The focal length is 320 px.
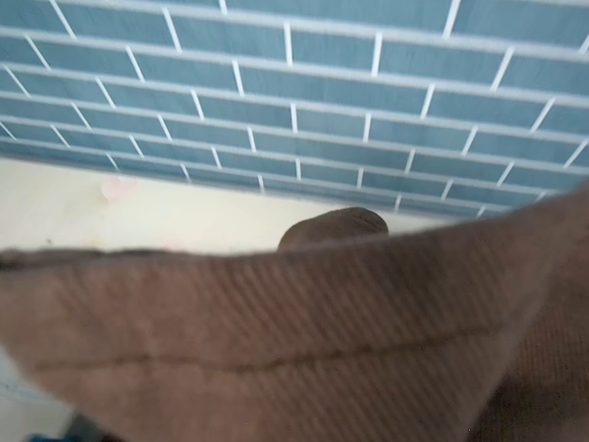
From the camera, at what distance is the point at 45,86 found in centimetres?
51.0

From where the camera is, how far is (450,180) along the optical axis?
1.409ft

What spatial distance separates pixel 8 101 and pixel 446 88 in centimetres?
61.9

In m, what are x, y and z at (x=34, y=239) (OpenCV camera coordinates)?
(-0.349, 0.027, 0.472)

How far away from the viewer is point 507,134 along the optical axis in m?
0.361

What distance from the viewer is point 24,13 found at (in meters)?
0.435

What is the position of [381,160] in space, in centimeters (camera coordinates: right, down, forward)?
(12.1, -7.5, 43.7)

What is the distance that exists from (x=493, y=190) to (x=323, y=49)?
0.286 meters

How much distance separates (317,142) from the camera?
1.455 feet

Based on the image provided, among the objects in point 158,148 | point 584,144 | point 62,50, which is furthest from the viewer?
point 158,148

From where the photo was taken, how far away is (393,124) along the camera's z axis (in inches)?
15.46

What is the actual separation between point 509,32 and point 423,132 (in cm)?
12.1

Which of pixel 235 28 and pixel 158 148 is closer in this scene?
pixel 235 28

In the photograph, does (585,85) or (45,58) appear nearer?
(585,85)

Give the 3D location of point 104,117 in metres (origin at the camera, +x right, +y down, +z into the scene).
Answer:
(-0.276, -0.140, 0.521)

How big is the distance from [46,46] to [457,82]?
50.2 cm

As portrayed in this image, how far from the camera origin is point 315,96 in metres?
0.397

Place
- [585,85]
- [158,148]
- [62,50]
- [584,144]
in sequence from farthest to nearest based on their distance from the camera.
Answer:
[158,148] → [62,50] → [584,144] → [585,85]

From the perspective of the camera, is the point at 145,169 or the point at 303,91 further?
the point at 145,169

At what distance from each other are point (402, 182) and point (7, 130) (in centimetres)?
63.5

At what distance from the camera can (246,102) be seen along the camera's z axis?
43.1cm

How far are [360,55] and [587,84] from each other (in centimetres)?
22.6

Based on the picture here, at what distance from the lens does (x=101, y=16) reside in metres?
0.407
